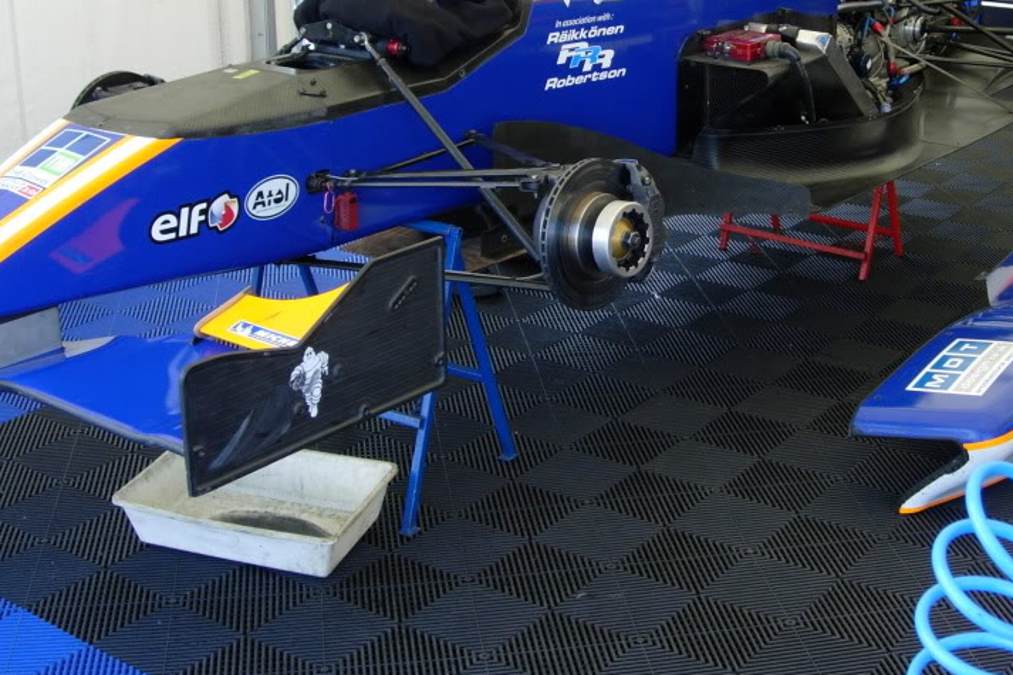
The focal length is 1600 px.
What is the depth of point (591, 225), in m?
2.814
